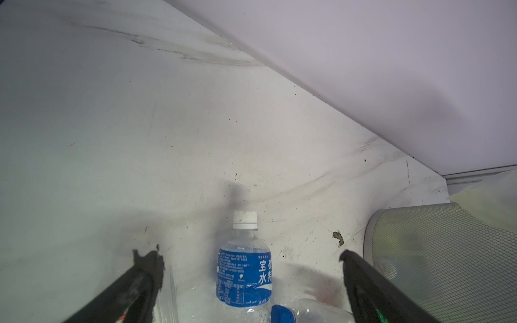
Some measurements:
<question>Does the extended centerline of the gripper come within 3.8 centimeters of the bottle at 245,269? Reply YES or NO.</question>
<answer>NO</answer>
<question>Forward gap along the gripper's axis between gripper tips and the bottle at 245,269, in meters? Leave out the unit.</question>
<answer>0.057</answer>
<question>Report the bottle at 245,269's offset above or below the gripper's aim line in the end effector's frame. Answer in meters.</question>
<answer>0.093 down</answer>
